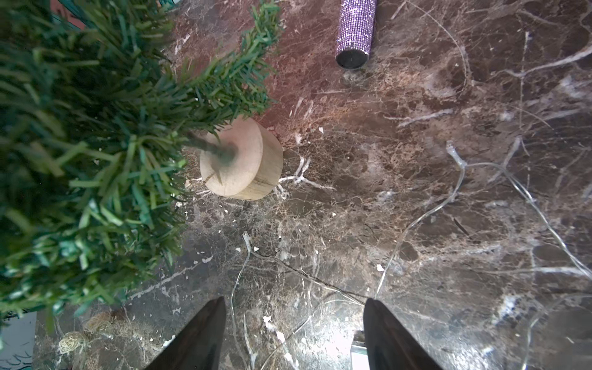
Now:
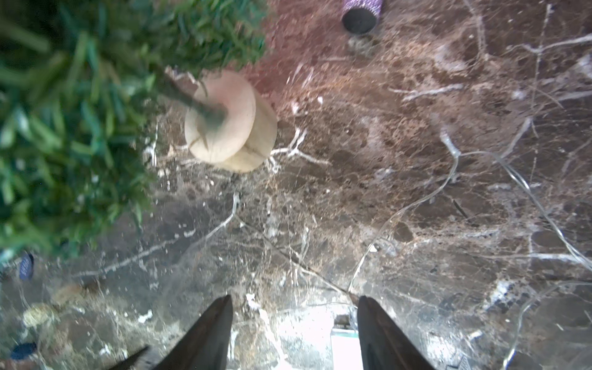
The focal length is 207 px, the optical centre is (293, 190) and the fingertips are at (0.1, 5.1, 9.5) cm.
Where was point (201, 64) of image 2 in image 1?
[214, 122]
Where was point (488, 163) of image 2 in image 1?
[483, 182]
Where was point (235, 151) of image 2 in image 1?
[246, 185]
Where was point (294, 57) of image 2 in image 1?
[295, 92]
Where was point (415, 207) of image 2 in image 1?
[417, 226]
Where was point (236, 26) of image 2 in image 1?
[243, 88]
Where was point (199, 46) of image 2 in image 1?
[213, 109]
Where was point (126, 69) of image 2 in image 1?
[162, 153]
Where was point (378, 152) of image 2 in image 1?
[379, 176]
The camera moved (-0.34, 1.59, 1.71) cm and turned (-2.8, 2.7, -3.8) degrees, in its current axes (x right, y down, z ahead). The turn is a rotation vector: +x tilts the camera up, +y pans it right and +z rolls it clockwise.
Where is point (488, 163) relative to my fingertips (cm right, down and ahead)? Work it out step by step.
Match in image 1: (483, 182)
Lens distortion: small
With the camera's turn undone = (483, 182) rotated by (2.8, -2.7, 3.8) degrees = (466, 184)
Parallax in x = 466 - 488 = -22 px
Pixels from centre = 466 - 293 = 173 px
Depth = (focal length × move right - pixels from centre × move ahead) / parallax = (207 × (-0.34) - 173 × 1.71) / (-22) = (-70.38 - 295.83) / (-22) = -366.21 / (-22) = 16.6 cm
Right of the camera ≈ 15.7 cm
Down from the camera ≈ -2.0 cm
From the fingertips = (right, down, depth) - fingertips = (15.7, -2.0, 16.6) - (0.1, 5.1, 9.5) = (15.6, -7.1, 7.1) cm
Between the fingers? no
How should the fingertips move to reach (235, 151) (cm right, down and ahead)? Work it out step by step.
Match in image 1: (246, 185)
Lens distortion: small, but non-square pixels can throw off triangulation
Estimated depth ≈ 20.8 cm
Right of the camera ≈ -5.8 cm
Down from the camera ≈ -3.6 cm
From the fingertips = (right, down, depth) - fingertips = (-5.8, -3.6, 20.8) - (0.1, 5.1, 9.5) = (-5.9, -8.7, 11.3) cm
Between the fingers? no
